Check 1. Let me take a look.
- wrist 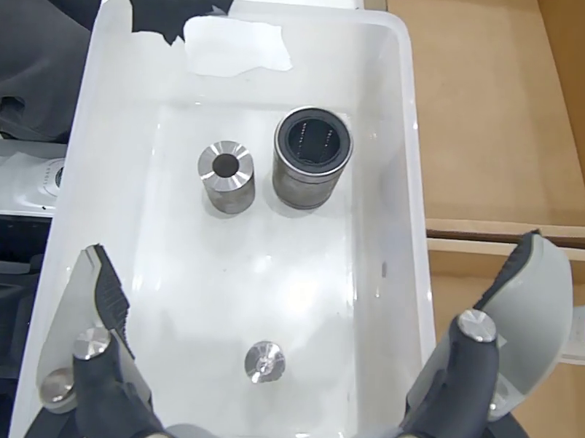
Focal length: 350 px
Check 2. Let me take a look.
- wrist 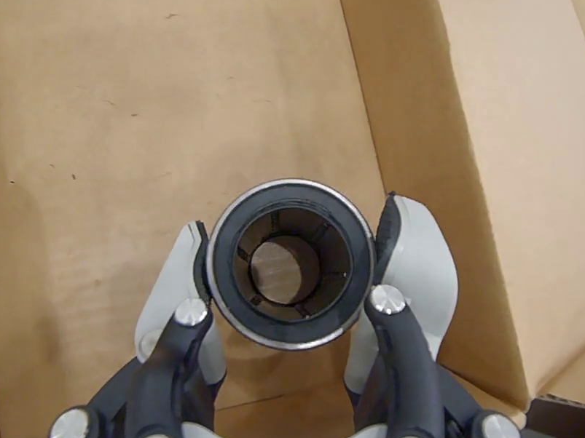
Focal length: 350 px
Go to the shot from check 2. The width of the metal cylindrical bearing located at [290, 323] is 1.9 inches.
